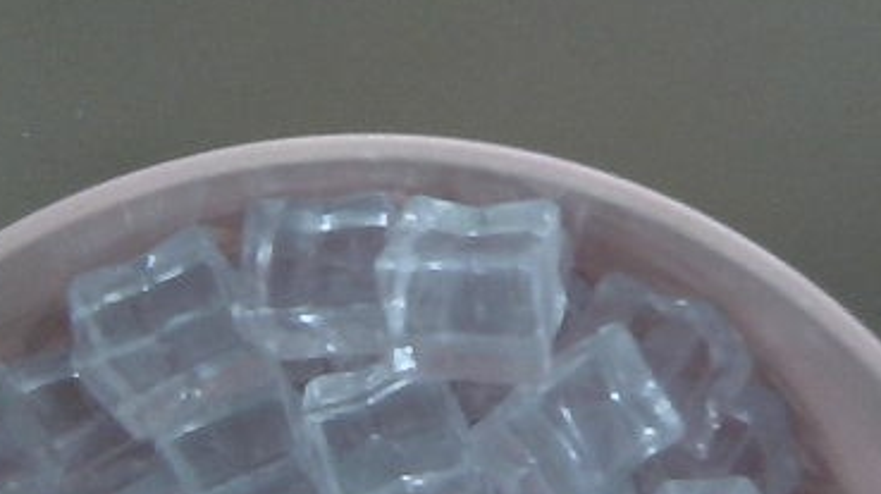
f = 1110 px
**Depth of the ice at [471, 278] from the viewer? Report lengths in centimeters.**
It's roughly 16.0 cm from the lens.

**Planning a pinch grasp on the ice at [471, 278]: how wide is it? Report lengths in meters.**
That'd be about 0.028 m.

